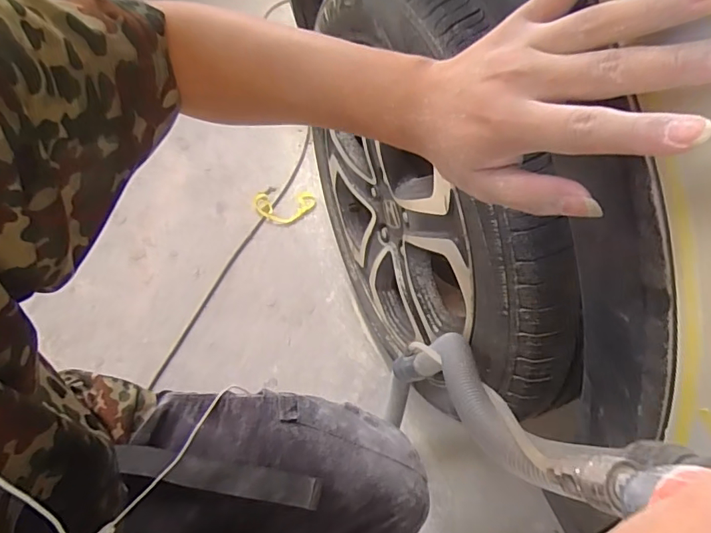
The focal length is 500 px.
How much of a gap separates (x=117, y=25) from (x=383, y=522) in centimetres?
55.1

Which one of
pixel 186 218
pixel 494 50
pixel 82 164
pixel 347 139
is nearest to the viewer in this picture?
pixel 494 50

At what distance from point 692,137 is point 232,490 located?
506 millimetres

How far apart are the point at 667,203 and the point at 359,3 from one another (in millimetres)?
427

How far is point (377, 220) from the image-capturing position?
0.777 m

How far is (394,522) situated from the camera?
58.3 cm

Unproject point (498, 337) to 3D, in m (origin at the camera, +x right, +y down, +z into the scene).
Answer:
(0.144, 0.072, 0.503)

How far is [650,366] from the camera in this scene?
295 millimetres

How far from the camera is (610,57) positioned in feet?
0.721

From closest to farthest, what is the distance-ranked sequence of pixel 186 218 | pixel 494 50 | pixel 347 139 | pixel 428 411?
1. pixel 494 50
2. pixel 347 139
3. pixel 428 411
4. pixel 186 218

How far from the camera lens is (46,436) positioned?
0.959ft

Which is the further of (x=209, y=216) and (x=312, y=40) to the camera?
(x=209, y=216)

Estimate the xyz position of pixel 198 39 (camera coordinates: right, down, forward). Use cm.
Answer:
(-11.4, -16.4, 35.8)

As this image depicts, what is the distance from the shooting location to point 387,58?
12.79 inches

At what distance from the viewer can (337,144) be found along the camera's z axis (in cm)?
78.7

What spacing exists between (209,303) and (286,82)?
2.365ft

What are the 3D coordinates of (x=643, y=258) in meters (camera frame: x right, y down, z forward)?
(0.156, -0.005, 0.271)

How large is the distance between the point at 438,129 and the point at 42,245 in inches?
9.71

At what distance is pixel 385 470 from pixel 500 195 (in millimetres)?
428

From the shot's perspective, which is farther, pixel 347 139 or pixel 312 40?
pixel 347 139

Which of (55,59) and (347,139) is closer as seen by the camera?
(55,59)

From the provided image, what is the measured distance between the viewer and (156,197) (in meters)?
1.134

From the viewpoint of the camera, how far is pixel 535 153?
0.865 feet
